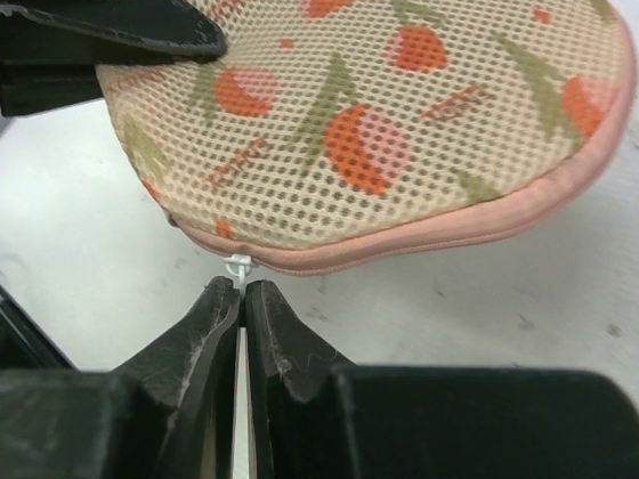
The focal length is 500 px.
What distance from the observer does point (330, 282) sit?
31.8 cm

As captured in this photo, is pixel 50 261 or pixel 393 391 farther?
pixel 50 261

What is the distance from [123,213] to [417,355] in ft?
0.89

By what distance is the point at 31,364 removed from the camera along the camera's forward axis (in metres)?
0.36

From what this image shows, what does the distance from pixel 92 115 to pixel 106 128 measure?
0.04 m

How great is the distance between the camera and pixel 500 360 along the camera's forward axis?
266mm

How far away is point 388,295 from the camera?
0.30m

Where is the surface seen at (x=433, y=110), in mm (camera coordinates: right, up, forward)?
(33, 38, 151)

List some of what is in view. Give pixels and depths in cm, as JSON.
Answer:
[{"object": "bag", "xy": [377, 92], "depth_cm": 15.5}]

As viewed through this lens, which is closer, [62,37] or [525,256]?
[62,37]

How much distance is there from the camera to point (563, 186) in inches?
5.70

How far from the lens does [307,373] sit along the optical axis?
0.08m

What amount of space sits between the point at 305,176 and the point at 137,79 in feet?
0.24

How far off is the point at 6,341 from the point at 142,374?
0.39 meters

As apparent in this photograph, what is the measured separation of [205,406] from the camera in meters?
0.07

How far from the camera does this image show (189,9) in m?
0.17

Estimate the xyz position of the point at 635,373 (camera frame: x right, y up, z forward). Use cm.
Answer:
(14.2, -6.1, 24.6)

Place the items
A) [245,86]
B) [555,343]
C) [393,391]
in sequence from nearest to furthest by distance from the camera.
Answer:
[393,391] → [245,86] → [555,343]
